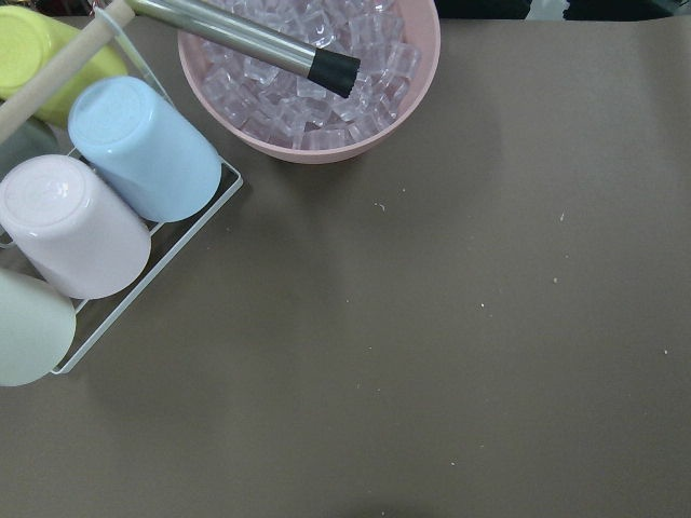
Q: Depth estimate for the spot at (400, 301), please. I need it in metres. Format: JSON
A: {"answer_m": 0.443}
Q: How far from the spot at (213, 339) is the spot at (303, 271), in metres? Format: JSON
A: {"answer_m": 0.097}
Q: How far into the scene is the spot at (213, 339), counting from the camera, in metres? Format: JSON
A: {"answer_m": 0.433}
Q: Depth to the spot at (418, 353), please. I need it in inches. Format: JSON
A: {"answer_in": 17.2}
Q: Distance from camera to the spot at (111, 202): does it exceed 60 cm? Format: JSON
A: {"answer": false}
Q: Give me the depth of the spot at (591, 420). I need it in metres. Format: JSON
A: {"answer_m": 0.430}
